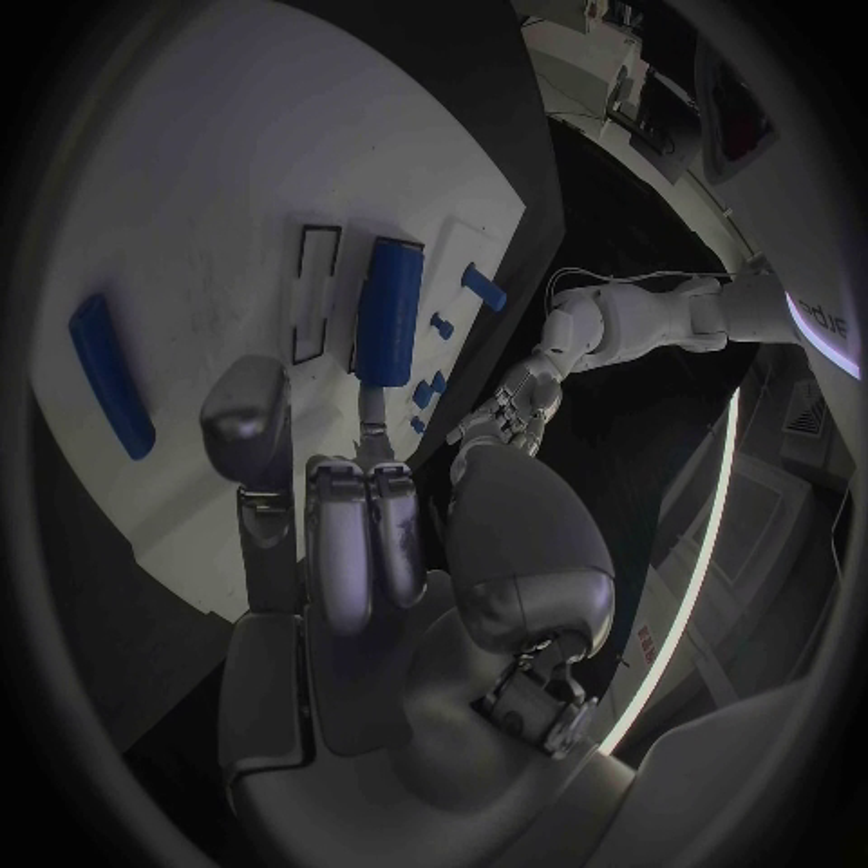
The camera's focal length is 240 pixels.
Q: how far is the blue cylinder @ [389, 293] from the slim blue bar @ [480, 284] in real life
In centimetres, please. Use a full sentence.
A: The straight-line distance between the slim blue bar @ [480, 284] and the blue cylinder @ [389, 293] is 12.4 centimetres.
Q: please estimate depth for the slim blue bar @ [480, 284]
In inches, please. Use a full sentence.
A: In camera coordinates, the slim blue bar @ [480, 284] has a depth of 7.9 inches.
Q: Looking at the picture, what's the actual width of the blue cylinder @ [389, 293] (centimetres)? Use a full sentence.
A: To fit around the blue cylinder @ [389, 293], the fingers should spread 3.0 centimetres.
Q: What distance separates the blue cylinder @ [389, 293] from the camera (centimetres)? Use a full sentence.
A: From the lens, the blue cylinder @ [389, 293] is about 11.1 centimetres away.
